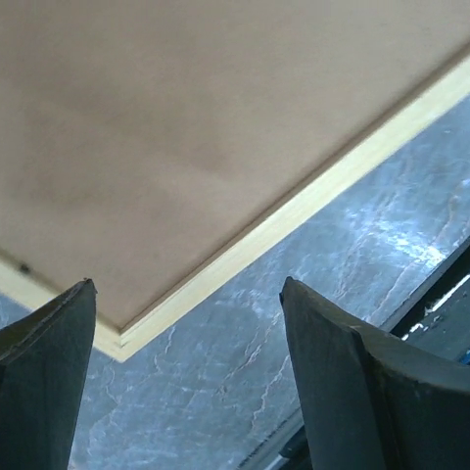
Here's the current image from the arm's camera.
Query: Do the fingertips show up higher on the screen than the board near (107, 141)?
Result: No.
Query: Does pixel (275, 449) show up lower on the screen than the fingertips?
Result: Yes.
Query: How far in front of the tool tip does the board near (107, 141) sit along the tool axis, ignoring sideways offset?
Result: 6.7cm.
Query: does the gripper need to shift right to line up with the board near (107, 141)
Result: No.
